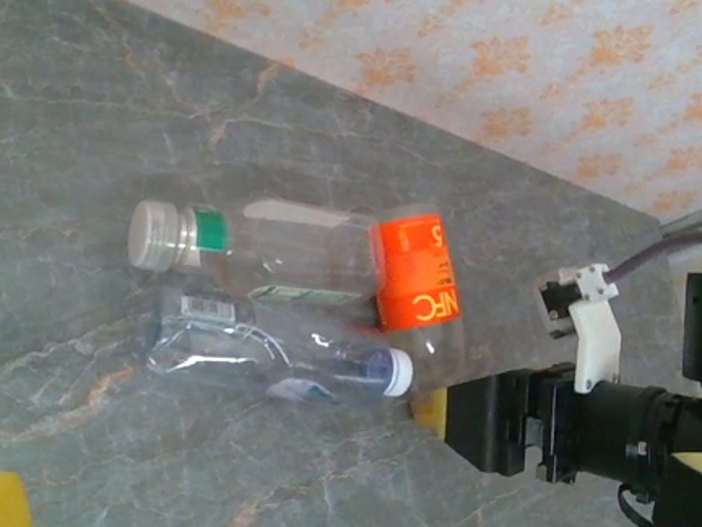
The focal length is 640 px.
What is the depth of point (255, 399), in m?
0.41
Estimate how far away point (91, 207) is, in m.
0.39
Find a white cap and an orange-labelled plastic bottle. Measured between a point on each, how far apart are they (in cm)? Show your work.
White cap: at (153, 238), depth: about 35.7 cm
Orange-labelled plastic bottle: at (421, 311), depth: about 44.4 cm
Offset across the image: about 16.9 cm
Depth offset = 44.4 - 35.7 = 8.7 cm
Straight-line distance = sqrt(offset across the image^2 + depth offset^2) = sqrt(16.9^2 + 8.7^2) = 19.0 cm
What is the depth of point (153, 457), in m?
0.36
